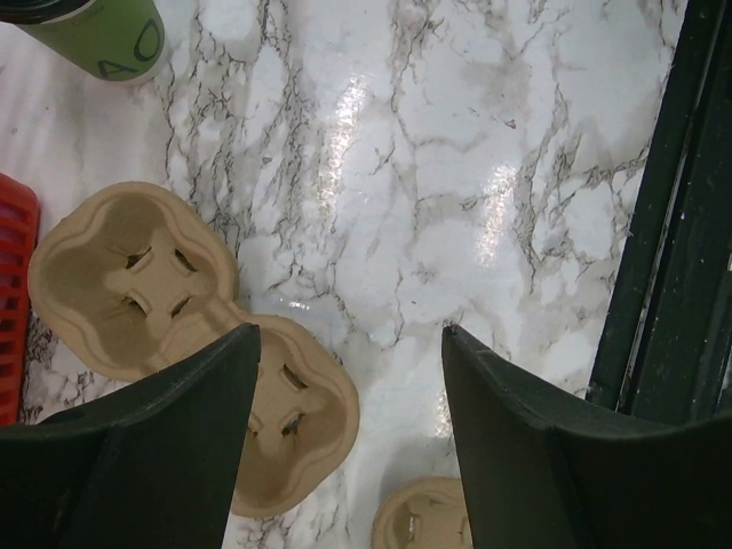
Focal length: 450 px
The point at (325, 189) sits 12.9 inches from the camera.
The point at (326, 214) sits 12.9 inches from the camera.
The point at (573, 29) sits 13.3 inches from the camera.
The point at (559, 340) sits 13.1 inches from the camera.
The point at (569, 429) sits 2.5 inches from the camera.
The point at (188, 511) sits 3.6 inches from the camera.
